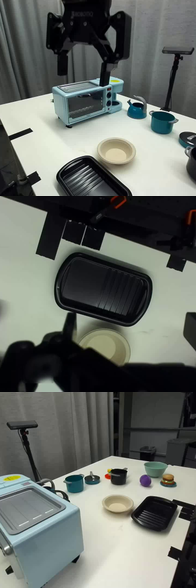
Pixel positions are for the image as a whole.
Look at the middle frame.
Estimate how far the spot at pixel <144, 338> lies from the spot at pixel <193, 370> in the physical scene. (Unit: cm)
52.8
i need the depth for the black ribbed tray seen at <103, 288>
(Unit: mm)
547
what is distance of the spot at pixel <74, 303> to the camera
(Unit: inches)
21.4
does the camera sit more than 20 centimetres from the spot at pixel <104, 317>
Yes.
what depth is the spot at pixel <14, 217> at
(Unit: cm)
48.1
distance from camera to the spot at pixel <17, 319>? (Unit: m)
0.546
